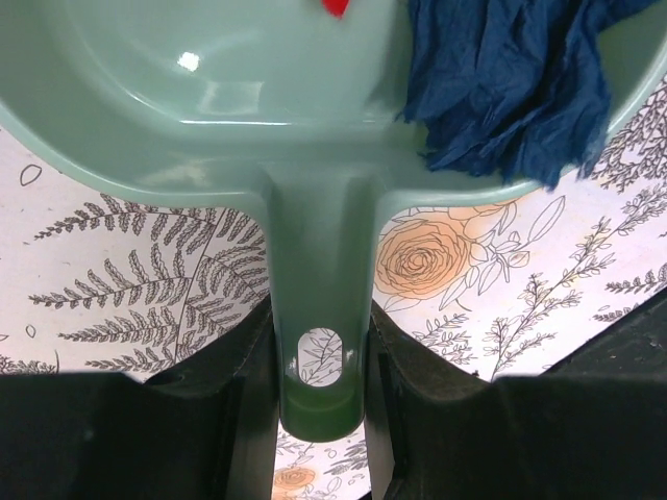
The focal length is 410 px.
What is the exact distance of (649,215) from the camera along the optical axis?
0.513ft

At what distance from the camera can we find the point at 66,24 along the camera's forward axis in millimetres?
95

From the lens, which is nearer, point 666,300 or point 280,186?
point 280,186

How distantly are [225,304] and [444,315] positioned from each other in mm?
92

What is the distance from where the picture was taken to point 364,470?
0.836 feet

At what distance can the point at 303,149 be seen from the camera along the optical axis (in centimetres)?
10.8

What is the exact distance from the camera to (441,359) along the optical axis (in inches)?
3.44

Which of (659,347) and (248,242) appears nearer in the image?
(248,242)

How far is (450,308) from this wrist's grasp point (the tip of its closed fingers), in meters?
0.060

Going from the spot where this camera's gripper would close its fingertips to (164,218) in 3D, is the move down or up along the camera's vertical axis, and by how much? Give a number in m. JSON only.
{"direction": "up", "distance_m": 0.029}

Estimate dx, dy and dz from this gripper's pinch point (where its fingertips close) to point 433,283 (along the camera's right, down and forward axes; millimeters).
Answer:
(44, -6, 14)

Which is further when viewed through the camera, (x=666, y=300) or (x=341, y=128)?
(x=666, y=300)

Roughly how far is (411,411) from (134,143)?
0.290 feet

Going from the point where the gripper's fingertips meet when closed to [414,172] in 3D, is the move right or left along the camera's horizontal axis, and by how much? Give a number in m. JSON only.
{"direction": "right", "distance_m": 0.023}

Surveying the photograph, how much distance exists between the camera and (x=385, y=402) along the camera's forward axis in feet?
0.308

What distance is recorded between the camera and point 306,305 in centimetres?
11.1

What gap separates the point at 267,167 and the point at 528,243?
110mm

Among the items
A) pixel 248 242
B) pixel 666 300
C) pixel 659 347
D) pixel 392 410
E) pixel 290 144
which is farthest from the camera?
pixel 659 347

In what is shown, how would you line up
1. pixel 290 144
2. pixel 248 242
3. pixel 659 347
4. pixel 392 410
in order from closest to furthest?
pixel 392 410 < pixel 290 144 < pixel 248 242 < pixel 659 347

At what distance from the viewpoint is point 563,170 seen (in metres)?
0.087

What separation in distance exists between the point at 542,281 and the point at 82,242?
175 millimetres

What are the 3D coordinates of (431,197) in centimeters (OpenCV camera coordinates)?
(2.4, -1.3, 9.1)

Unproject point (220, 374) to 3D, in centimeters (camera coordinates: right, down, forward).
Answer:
(-2.0, 2.3, 7.7)

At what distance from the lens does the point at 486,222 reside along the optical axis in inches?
5.82

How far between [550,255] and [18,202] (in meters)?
0.187

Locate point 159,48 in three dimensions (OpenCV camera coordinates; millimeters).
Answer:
(-42, -53, 103)

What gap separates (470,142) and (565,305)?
0.127 meters
